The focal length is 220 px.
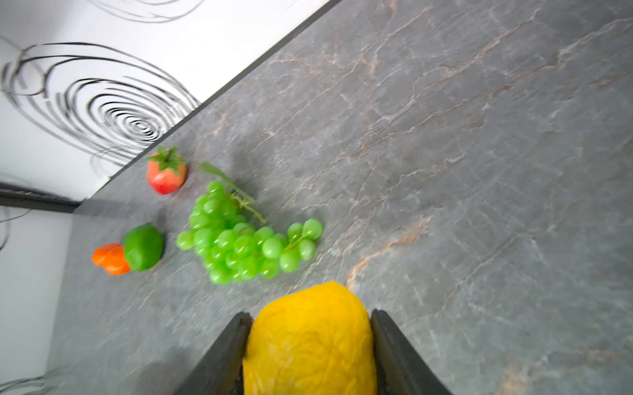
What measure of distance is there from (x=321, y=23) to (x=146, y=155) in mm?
418

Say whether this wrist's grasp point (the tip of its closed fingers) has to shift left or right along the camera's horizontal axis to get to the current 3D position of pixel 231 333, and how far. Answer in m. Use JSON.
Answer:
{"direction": "left", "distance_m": 0.026}

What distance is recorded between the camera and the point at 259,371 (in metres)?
0.069

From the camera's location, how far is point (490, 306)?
0.147 meters

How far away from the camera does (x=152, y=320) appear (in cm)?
33.5

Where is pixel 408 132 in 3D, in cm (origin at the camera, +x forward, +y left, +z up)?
(19.7, -8.9, 5.3)

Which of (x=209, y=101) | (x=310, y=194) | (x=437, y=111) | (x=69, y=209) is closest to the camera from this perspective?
(x=437, y=111)

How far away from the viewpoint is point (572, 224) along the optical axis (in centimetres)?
13.6

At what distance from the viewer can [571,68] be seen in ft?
0.493

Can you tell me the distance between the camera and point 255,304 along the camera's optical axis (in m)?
0.244

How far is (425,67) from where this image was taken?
7.92 inches

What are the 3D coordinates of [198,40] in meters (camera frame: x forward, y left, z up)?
(0.328, 0.164, 0.217)

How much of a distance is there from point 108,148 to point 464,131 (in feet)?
2.199

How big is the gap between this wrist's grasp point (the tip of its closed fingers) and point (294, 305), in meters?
0.023

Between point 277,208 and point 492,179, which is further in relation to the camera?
point 277,208

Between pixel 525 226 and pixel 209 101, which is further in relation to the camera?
pixel 209 101

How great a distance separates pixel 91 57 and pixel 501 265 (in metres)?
0.546

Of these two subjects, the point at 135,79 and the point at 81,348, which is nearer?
the point at 135,79

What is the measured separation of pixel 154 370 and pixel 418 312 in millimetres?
363

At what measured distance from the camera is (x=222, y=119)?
34.6 cm

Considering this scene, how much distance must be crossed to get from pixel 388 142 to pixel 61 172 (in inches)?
30.70

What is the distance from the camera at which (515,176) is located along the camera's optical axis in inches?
6.06

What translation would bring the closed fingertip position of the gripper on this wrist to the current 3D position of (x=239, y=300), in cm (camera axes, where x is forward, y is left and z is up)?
(16.3, 8.0, -6.3)

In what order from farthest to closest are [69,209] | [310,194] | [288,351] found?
[69,209] > [310,194] > [288,351]

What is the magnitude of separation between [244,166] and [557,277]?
0.302 m

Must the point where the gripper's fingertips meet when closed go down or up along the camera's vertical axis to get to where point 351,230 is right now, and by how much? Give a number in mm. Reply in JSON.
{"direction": "up", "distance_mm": 20}

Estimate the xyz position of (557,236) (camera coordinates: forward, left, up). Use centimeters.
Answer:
(13.8, -15.5, -2.4)
